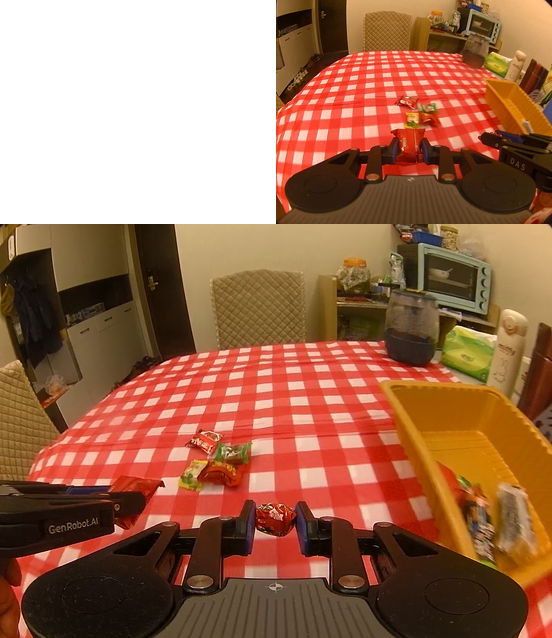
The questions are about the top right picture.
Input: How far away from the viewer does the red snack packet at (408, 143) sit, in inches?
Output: 5 in.
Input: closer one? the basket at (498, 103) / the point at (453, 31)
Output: The basket at (498, 103).
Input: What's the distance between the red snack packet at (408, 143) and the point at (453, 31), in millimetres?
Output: 1284 mm.
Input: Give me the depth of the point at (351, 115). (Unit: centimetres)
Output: 27 cm.
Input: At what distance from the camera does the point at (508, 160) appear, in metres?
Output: 0.10 m.
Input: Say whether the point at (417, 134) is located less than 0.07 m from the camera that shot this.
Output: No.
